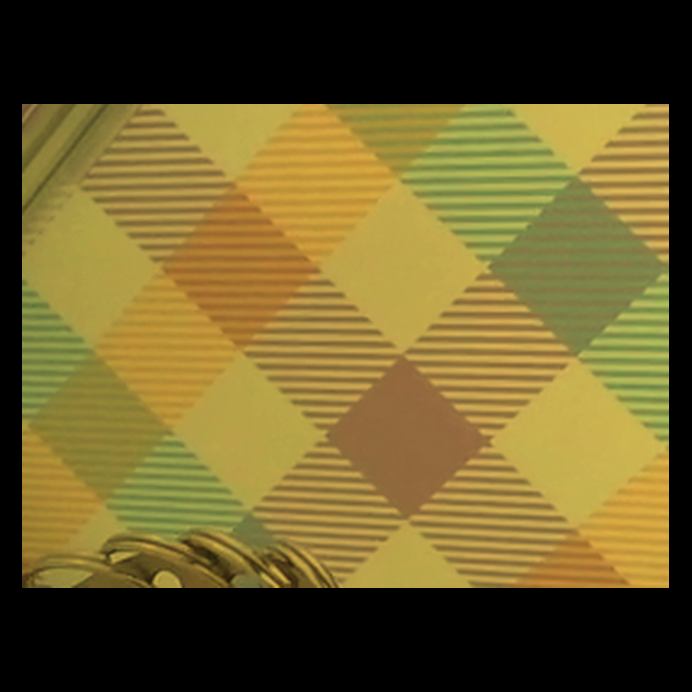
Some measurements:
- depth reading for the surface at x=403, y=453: 27.6 inches
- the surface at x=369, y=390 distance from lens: 27.6 inches
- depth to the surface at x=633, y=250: 24.5 inches
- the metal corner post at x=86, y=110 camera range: 27.9 inches
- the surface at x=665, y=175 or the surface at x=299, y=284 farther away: The surface at x=299, y=284
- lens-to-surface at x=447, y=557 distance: 27.6 inches
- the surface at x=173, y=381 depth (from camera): 29.6 inches
